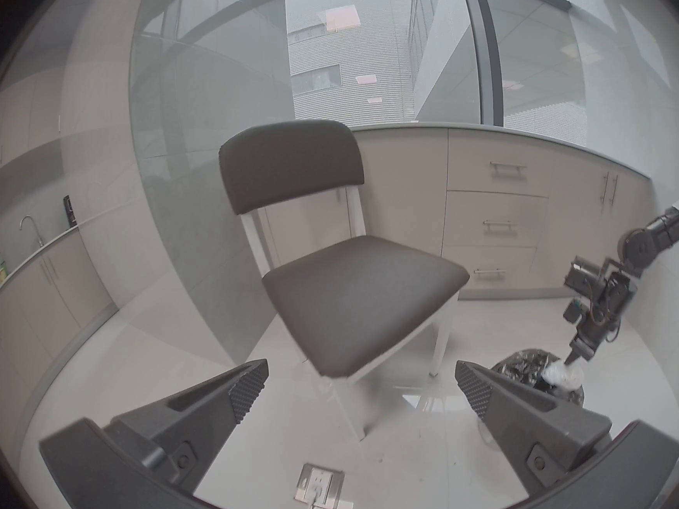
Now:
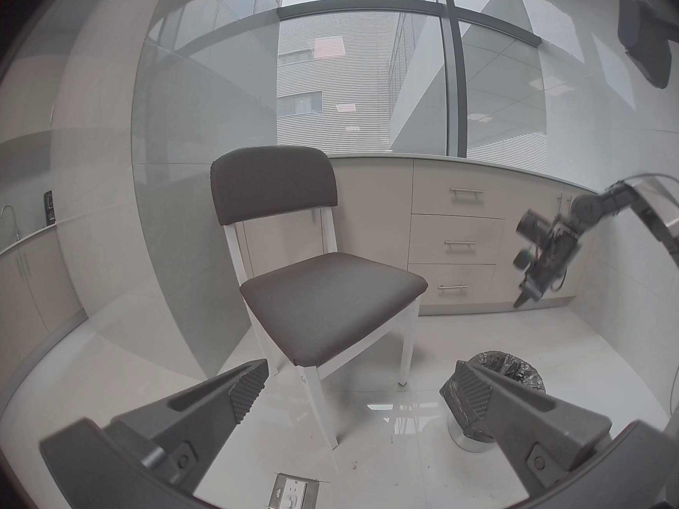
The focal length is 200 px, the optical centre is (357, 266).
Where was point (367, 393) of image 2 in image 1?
[398, 381]
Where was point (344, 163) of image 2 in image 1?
[369, 135]
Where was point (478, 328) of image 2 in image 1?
[514, 315]
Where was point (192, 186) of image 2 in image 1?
[207, 174]
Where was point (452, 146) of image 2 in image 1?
[486, 114]
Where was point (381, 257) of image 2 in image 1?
[413, 238]
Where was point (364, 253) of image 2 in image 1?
[395, 234]
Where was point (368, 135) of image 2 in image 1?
[393, 105]
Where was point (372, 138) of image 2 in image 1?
[398, 108]
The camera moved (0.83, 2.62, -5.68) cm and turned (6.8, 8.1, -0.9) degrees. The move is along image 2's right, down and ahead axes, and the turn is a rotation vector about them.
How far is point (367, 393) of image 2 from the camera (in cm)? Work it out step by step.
Match in image 1: (398, 381)
Lens distortion: too large to triangulate
Estimated depth ≈ 64.9 cm
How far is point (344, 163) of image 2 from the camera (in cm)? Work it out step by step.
Match in image 1: (369, 135)
Lens distortion: too large to triangulate
Estimated depth ≈ 73.2 cm
